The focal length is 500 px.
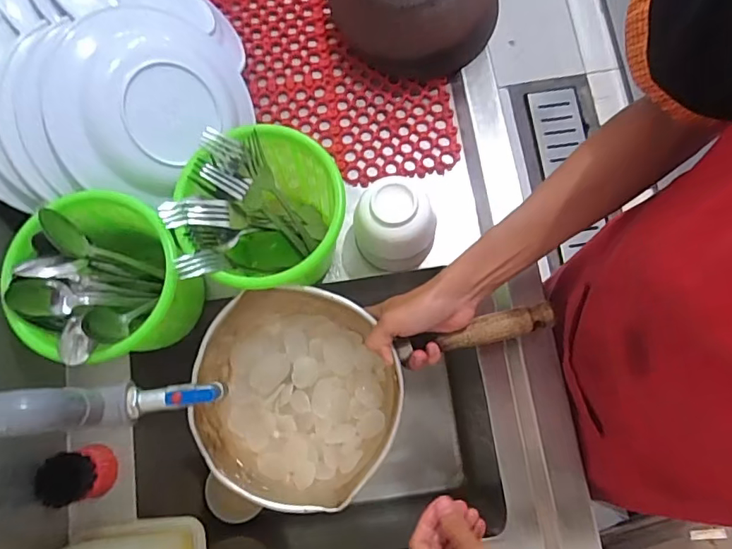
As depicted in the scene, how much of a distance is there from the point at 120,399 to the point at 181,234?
16.1 cm

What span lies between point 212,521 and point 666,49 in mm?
771

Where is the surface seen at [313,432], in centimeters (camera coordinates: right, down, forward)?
(-5.3, 16.3, 51.4)

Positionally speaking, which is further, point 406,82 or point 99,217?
point 406,82

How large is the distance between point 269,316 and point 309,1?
434mm

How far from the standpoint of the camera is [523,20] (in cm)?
155.7

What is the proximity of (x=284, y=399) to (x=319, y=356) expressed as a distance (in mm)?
56

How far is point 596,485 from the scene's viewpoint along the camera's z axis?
0.523 meters

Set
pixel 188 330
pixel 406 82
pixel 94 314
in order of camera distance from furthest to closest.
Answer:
pixel 406 82, pixel 188 330, pixel 94 314

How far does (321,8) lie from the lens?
0.672 metres

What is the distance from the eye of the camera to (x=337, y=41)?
2.176ft

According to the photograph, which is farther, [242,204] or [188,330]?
[188,330]

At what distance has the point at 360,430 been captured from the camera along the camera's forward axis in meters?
0.511

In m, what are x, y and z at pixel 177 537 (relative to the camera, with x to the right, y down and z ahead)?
(-0.195, 0.273, 0.519)

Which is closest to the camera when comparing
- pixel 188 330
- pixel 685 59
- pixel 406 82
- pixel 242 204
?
pixel 685 59

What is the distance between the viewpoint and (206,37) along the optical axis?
1.869 feet

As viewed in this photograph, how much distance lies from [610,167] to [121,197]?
435 millimetres

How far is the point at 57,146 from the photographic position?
48.0cm

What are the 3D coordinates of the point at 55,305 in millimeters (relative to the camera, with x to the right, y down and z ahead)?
(-289, 29, 470)

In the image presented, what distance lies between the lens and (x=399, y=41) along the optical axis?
1.947ft

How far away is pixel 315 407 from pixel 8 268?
0.310m

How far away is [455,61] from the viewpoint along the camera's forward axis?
0.625m

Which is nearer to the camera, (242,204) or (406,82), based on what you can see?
(242,204)
